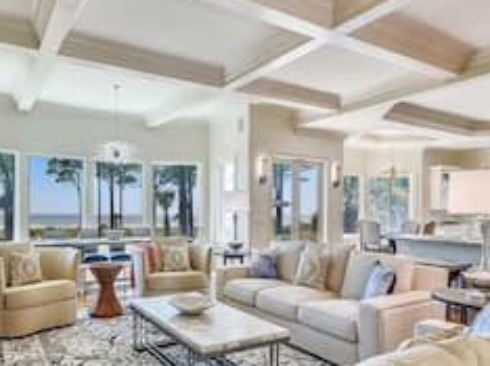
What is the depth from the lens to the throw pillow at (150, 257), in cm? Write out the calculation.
Edge pixels: (146, 241), (153, 273)
Real span across the view ~ 38.9 cm
Span in the image = sqrt((153 - 146)**2 + (273 - 241)**2) = 33 px
Focal length ~ 440 px
Depth = focal length * real span / span in the image = 440 * 38.9 / 33 = 518.7 cm
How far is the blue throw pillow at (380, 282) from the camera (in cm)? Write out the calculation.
Edge pixels: (378, 260), (364, 299)
Real span across the view ~ 32.1 cm
Span in the image = sqrt((378 - 364)**2 + (299 - 260)**2) = 41 px
Depth = focal length * real span / span in the image = 440 * 32.1 / 41 = 344.5 cm
